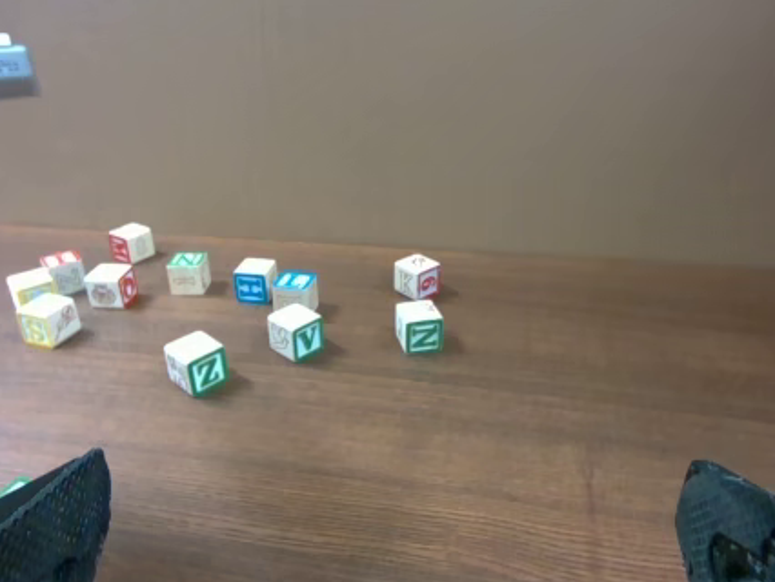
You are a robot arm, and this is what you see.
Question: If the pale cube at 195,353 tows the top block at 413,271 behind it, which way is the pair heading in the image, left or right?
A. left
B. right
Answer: A

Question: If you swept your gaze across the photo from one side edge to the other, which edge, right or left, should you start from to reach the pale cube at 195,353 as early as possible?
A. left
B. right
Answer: A

